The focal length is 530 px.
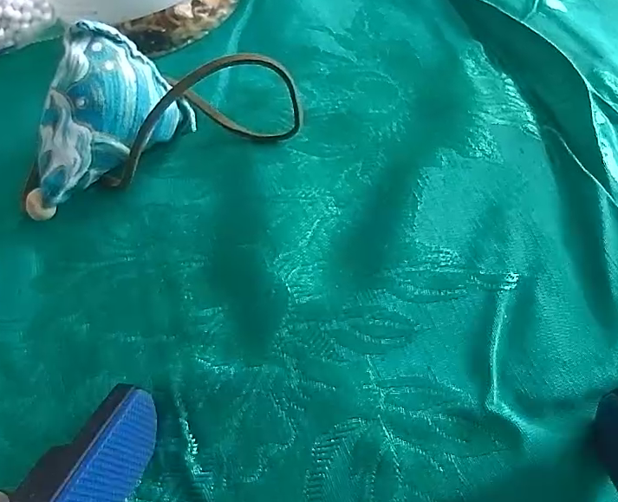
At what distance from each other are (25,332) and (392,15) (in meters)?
0.183

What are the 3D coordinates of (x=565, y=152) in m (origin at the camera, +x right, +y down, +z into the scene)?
(0.082, -0.032, 0.158)

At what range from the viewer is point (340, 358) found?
12.8cm

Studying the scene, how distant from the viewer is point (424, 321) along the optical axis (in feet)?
0.431

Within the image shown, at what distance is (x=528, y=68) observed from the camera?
179mm

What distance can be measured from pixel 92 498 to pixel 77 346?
0.059 metres

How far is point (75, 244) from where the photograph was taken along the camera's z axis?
0.154 m

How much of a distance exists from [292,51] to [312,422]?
0.463 feet

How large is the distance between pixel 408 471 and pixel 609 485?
48mm

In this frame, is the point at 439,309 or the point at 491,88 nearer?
the point at 439,309

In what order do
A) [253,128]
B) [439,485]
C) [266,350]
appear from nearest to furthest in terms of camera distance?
1. [439,485]
2. [266,350]
3. [253,128]

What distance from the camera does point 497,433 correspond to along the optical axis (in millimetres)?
113

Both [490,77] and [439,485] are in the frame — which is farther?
[490,77]

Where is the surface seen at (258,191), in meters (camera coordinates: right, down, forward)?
(-0.015, -0.018, 0.160)

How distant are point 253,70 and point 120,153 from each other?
0.066 m

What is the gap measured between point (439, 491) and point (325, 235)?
7.4 cm

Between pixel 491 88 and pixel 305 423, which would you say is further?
pixel 491 88

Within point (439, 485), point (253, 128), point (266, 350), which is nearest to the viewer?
point (439, 485)

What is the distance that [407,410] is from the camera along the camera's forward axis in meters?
0.119

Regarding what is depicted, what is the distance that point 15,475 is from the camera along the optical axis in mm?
115

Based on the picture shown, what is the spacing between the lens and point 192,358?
0.131 meters

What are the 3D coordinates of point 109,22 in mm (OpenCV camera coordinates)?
(-79, -87, 186)

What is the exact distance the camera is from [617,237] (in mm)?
137
